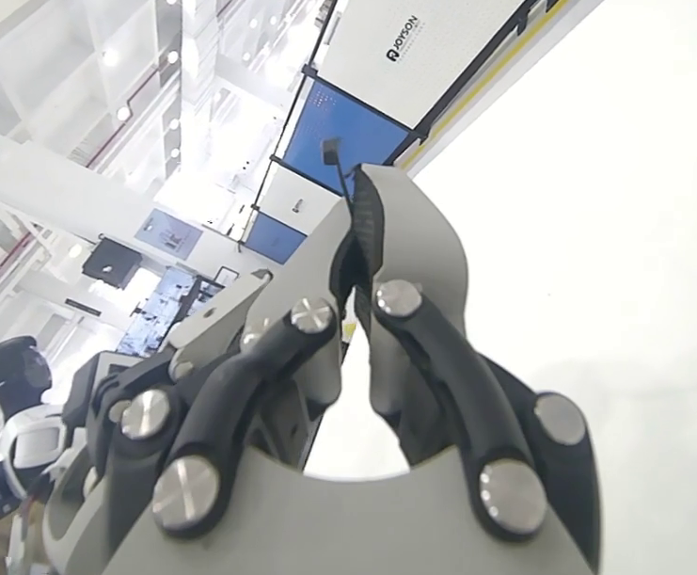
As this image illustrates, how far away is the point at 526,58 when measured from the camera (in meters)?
1.99

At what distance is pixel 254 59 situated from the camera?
710.6 cm

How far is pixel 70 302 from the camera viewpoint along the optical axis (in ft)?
22.48

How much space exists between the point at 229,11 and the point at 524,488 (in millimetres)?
8526

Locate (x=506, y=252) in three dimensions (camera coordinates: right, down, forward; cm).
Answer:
(13.4, -3.2, 35.0)

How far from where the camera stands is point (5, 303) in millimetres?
6760

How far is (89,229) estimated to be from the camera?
4835mm

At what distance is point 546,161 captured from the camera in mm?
344

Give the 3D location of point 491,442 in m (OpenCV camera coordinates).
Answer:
(0.024, 0.024, 0.074)

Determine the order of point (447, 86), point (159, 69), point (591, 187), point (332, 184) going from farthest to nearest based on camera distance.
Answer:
point (159, 69)
point (332, 184)
point (447, 86)
point (591, 187)

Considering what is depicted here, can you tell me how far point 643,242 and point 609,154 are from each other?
8.4cm

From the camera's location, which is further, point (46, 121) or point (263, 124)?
point (263, 124)

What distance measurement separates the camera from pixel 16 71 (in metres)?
4.92

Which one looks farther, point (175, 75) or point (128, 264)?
point (175, 75)

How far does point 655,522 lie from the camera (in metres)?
0.18

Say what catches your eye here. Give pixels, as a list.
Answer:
- zip tie [329,147]

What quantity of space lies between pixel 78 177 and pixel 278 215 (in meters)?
2.34

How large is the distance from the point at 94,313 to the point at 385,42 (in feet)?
19.80
